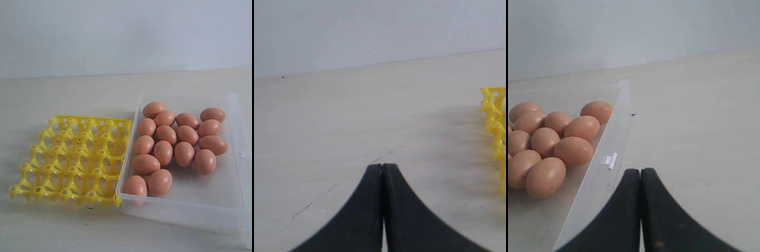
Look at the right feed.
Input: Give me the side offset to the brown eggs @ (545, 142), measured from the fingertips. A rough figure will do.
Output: 13 cm to the left
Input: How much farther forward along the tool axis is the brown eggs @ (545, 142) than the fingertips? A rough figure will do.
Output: 24 cm
